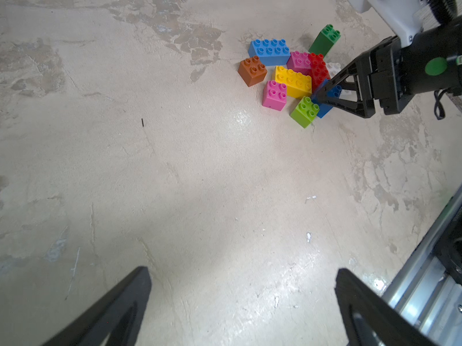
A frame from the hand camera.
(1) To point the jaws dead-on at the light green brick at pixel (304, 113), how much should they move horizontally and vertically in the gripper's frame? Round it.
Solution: Right by 9 centimetres, up by 3 centimetres.
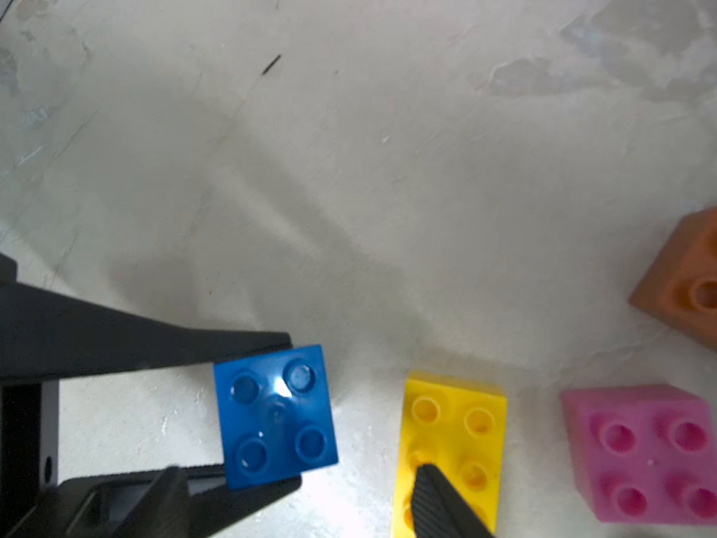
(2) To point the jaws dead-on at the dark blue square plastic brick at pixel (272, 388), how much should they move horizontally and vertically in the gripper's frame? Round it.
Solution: Left by 1 centimetre, up by 0 centimetres.
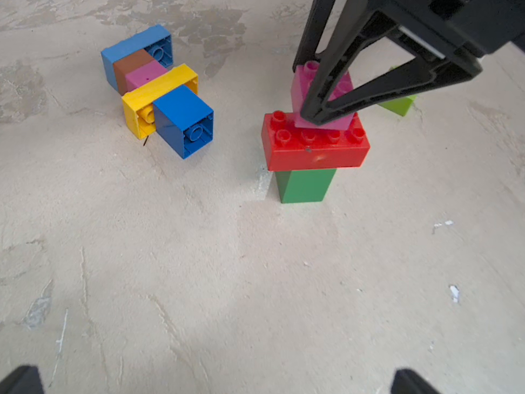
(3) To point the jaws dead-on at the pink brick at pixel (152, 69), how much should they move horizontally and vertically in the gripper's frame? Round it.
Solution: Left by 6 centimetres, up by 3 centimetres.
